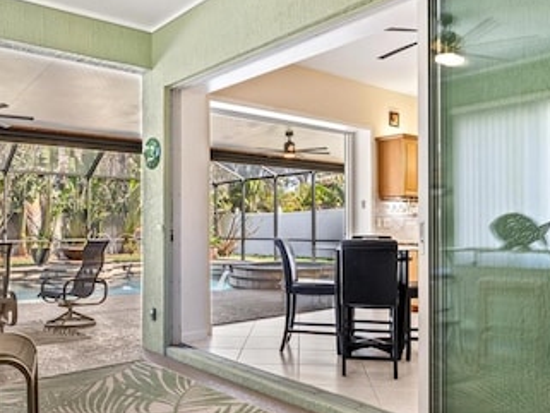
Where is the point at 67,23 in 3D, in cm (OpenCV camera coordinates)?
(-165, -145, 424)

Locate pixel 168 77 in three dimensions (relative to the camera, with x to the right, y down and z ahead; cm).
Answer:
(-91, -108, 455)

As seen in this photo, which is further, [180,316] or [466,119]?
[180,316]

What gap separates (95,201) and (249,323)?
20.1ft

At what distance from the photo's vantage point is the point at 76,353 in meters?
4.32

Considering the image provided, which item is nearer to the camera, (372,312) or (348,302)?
(348,302)

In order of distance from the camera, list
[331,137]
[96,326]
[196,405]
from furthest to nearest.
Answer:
[331,137]
[96,326]
[196,405]

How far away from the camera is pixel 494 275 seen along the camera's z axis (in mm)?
2429

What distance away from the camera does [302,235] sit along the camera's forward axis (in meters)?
11.3

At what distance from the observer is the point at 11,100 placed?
6.69 meters

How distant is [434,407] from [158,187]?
292cm

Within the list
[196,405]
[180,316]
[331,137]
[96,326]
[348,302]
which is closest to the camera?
[196,405]

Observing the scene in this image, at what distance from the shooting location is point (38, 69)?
544cm

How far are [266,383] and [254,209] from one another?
8.98m

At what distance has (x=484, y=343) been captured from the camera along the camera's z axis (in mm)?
2445

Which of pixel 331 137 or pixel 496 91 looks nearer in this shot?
pixel 496 91

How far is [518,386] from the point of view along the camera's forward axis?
2.32 meters

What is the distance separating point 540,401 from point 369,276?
1602 millimetres

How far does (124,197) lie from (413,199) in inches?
259

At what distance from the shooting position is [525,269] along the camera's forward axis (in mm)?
2329

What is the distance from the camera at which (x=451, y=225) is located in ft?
8.47

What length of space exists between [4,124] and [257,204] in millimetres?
6168

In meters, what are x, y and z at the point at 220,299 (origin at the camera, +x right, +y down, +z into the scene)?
(-0.83, 1.38, 7.91)
